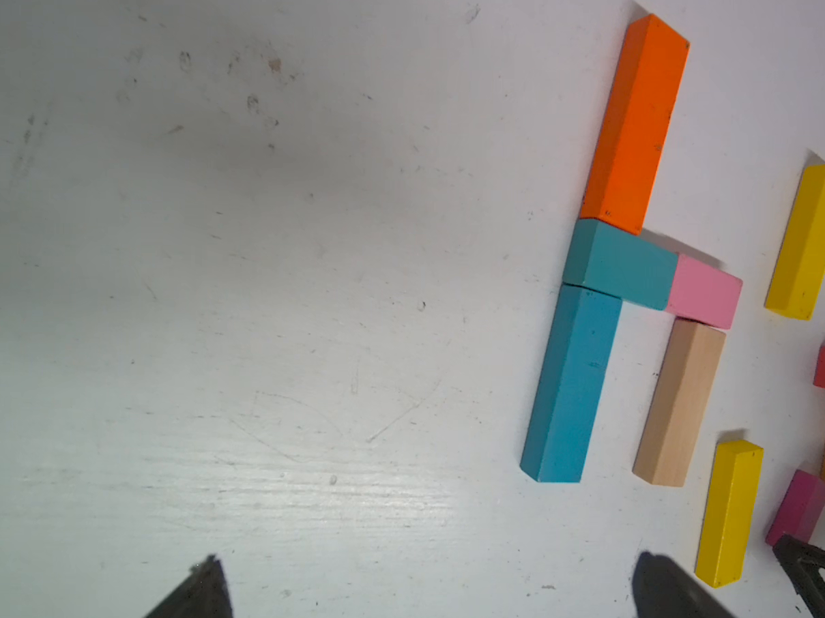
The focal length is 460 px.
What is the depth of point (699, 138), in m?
0.249
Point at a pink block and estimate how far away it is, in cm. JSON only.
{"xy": [703, 290], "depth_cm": 25.1}
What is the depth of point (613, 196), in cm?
21.3
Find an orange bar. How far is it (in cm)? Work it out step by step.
Pixel: (654, 55)
Opposite edges: (605, 114), (666, 130)
Size in pixels = sqrt((666 - 605)**2 + (130 - 114)**2) = 63 px
True size ~ 3.1 cm
Depth = focal length * true size / size in pixels = 460 * 3.1 / 63 = 22.6 cm
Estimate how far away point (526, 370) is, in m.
0.221
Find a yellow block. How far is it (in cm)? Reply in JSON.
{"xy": [822, 194], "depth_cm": 29.0}
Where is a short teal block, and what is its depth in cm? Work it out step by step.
Pixel: (585, 319)
Opposite edges: (547, 481), (592, 290)
Size in pixels = sqrt((592 - 547)**2 + (481 - 290)**2) = 196 px
True size ~ 9.0 cm
Depth = focal length * true size / size in pixels = 460 * 9.0 / 196 = 21.1 cm
